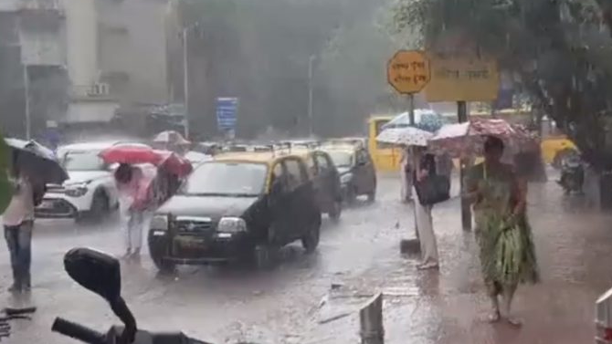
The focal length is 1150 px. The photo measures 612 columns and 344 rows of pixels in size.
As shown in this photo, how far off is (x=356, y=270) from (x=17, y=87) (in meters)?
9.63

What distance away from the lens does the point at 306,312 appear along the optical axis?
11.7 metres

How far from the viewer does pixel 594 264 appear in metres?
14.5

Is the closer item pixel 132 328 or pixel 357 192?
pixel 132 328

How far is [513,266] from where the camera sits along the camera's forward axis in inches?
390

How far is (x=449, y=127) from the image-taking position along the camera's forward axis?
13435 millimetres

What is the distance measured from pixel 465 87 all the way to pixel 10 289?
335 inches

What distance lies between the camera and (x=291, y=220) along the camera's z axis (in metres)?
15.9

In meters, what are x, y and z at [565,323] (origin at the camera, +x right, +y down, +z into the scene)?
(2.33, 1.36, 10.34)

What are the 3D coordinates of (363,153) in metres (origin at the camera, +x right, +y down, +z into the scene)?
(1.37, -0.44, 27.67)

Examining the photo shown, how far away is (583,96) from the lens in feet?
66.1

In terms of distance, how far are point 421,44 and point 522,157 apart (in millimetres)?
7848

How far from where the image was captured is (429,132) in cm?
1599

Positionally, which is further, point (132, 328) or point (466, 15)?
point (466, 15)

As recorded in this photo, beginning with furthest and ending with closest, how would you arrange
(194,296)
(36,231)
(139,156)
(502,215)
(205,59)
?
(205,59), (36,231), (139,156), (194,296), (502,215)

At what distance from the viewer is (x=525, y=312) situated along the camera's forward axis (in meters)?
11.0

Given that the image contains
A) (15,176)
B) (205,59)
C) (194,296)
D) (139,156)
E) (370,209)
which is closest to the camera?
(15,176)

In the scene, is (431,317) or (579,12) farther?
(579,12)

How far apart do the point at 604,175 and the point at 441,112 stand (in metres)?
7.48

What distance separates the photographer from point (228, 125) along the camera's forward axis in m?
35.6

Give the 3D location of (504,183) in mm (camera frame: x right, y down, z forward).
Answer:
(1714, 103, 9933)

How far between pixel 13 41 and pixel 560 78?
10314mm

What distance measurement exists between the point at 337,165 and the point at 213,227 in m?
12.3
